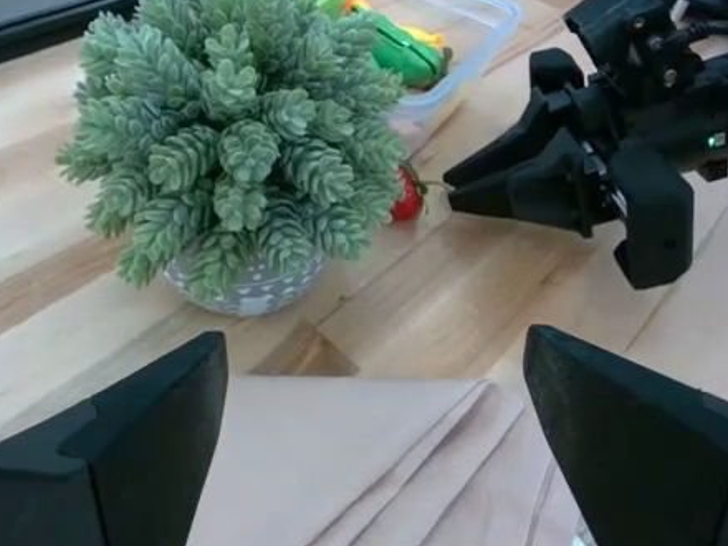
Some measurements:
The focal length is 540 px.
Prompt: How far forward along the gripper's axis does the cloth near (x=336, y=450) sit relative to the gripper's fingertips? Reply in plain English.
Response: The approach depth from the fingertips to the cloth near (x=336, y=450) is about 74 millimetres.

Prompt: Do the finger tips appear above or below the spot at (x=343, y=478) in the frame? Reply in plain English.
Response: The finger tips appear above the spot at (x=343, y=478) in the frame.

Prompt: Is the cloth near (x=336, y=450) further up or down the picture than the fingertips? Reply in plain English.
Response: The cloth near (x=336, y=450) is further down in the picture.

